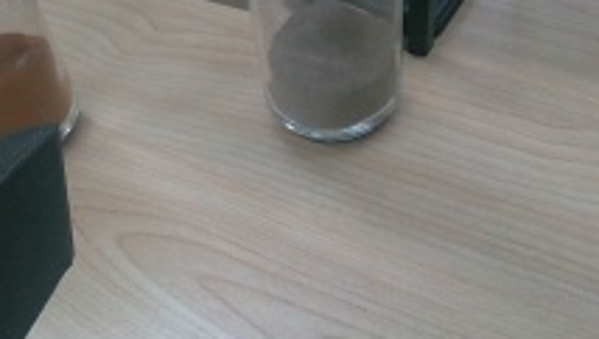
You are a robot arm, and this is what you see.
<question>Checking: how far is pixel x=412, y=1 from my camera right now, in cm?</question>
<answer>28.3cm</answer>
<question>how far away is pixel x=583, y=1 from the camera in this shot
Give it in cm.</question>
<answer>33.1cm</answer>
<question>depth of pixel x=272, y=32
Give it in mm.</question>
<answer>231mm</answer>
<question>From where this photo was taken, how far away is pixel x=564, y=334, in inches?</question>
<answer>8.0in</answer>
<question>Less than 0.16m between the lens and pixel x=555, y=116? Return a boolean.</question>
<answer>False</answer>
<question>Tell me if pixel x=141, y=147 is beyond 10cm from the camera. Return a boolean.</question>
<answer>True</answer>
